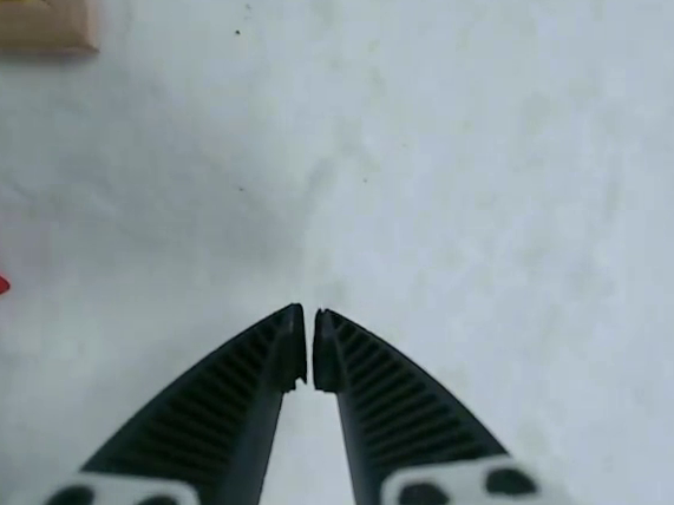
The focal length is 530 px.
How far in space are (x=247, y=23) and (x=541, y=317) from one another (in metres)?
0.111

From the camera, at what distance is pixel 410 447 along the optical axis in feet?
0.284

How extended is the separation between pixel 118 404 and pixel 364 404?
0.085m

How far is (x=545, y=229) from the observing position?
0.475 ft

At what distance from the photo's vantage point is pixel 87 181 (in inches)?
5.40

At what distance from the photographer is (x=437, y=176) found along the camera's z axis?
0.141m

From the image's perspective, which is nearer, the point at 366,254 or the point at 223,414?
the point at 223,414

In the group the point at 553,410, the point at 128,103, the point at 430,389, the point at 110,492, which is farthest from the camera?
the point at 553,410

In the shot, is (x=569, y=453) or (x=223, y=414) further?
(x=569, y=453)

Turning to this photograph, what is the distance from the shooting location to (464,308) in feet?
0.486

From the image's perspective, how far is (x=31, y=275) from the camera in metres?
0.141

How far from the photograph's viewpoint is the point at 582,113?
0.139 m

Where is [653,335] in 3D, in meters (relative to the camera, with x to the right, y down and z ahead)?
(0.090, 0.024, 0.152)

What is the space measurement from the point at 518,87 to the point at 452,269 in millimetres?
50

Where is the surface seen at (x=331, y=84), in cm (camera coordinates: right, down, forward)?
(-0.2, -4.3, 13.5)

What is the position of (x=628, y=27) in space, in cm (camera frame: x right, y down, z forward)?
(7.4, -5.7, 13.5)

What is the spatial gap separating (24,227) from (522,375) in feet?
0.463

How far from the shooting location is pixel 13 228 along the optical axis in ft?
0.455

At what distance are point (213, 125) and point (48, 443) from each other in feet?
0.329

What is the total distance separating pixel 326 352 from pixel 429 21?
0.085 metres

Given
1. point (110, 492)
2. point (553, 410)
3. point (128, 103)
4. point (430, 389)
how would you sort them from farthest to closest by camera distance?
point (553, 410)
point (128, 103)
point (430, 389)
point (110, 492)

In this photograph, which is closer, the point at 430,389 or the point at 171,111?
the point at 430,389

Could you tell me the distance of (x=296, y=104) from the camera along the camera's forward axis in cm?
13.6
